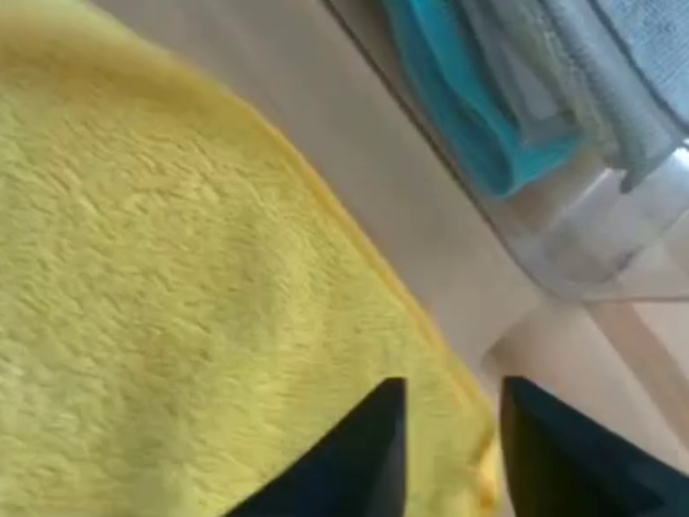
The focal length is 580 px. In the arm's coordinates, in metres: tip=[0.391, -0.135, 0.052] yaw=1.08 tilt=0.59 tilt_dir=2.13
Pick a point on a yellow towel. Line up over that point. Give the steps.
Yellow towel: at (121, 307)
Going straight down, the gripper lands at: (373, 396)
Gap right in the picture ≈ -0.067 m
Gap up in the picture ≈ 0.022 m
Picture right, in the arm's axes = (cos(yaw), sin(yaw)) = (cos(1.08), sin(1.08)) = (0.471, 0.882)
Picture up, in the arm's axes = (-sin(yaw), cos(yaw)) = (-0.882, 0.471)
Move = gap right × picture right + gap up × picture up = -0.067 × (0.471, 0.882) + 0.022 × (-0.882, 0.471) = (-0.051, -0.049) m
New position = tip + move = (0.391, -0.135) + (-0.051, -0.049) = (0.340, -0.184) m
Distance to move = √((-0.051)² + (-0.049)²) = 0.071 m
Lined up before the move (within 0.02 m)? 0.071 ≥ 0.02, so no
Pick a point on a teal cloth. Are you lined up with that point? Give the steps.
Teal cloth: at (503, 162)
Going straight down, the gripper lands at: (373, 396)
Gap right in the picture ≈ 0.035 m
Gap up in the picture ≈ 0.070 m
Picture right, in the arm's axes = (cos(yaw), sin(yaw)) = (cos(1.08), sin(1.08)) = (0.471, 0.882)
Picture up, in the arm's axes = (-sin(yaw), cos(yaw)) = (-0.882, 0.471)
Move = gap right × picture right + gap up × picture up = 0.035 × (0.471, 0.882) + 0.070 × (-0.882, 0.471) = (-0.045, 0.064) m
New position = tip + move = (0.391, -0.135) + (-0.045, 0.064) = (0.346, -0.071) m
Distance to move = √((-0.045)² + 0.064²) = 0.078 m
Lined up (within 0.02 m)? 0.078 ≥ 0.02, so no
